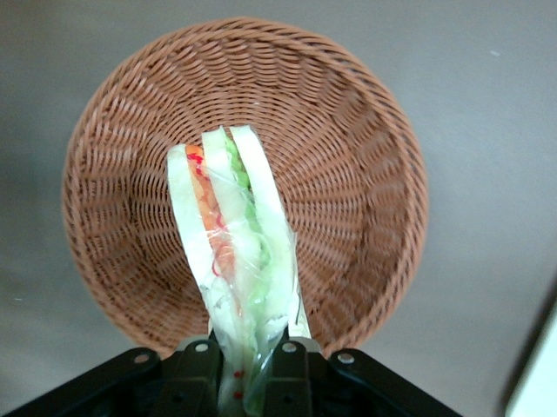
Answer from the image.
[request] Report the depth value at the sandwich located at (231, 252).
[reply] roughly 14.6 centimetres
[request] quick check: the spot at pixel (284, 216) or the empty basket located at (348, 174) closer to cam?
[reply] the spot at pixel (284, 216)
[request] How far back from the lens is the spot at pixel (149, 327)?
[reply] roughly 29.7 centimetres
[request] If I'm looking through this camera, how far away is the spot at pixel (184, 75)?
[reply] roughly 27.3 centimetres
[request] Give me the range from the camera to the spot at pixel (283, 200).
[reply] roughly 30.2 centimetres
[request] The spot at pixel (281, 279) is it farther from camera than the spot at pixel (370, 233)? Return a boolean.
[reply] false
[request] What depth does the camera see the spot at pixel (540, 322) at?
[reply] roughly 33.1 centimetres
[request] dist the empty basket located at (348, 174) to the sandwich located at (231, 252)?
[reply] roughly 17.9 centimetres
